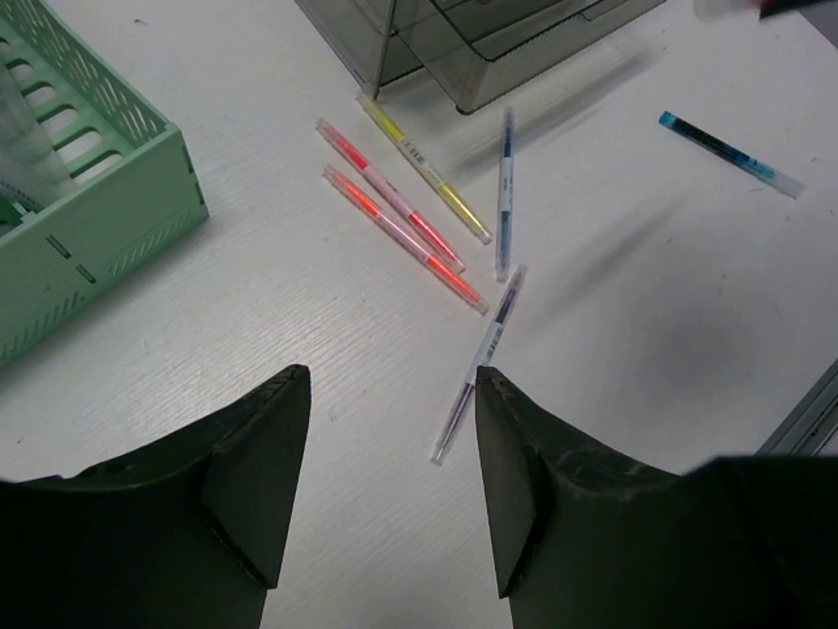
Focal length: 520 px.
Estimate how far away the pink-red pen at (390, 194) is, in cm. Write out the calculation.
Physical size ~ 15.6 cm
Edges: (318, 119), (463, 269)
Apparent size = sqrt((463 - 318)**2 + (269 - 119)**2) = 209 px
Depth = focal length * physical size / apparent size = 520 * 15.6 / 209 = 38.8 cm
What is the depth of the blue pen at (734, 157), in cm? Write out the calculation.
Physical size ~ 14.7 cm
Edges: (659, 117), (800, 193)
Apparent size = sqrt((800 - 659)**2 + (193 - 117)**2) = 160 px
Depth = focal length * physical size / apparent size = 520 * 14.7 / 160 = 47.8 cm
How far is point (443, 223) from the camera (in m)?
0.379
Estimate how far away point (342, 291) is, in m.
0.348
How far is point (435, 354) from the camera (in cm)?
34.6
